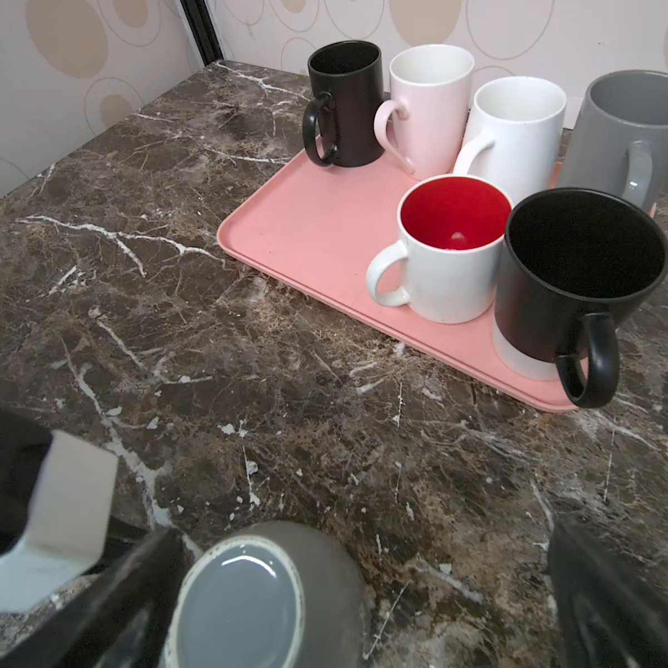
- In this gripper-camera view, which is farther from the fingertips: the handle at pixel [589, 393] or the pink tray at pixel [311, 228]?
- the pink tray
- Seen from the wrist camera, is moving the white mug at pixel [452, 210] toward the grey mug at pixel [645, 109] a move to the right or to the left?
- right
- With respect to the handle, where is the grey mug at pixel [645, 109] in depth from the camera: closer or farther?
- farther
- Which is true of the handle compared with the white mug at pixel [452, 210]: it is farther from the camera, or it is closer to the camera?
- closer
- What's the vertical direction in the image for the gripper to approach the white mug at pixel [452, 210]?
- up
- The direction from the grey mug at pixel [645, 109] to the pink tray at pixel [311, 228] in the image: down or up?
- down
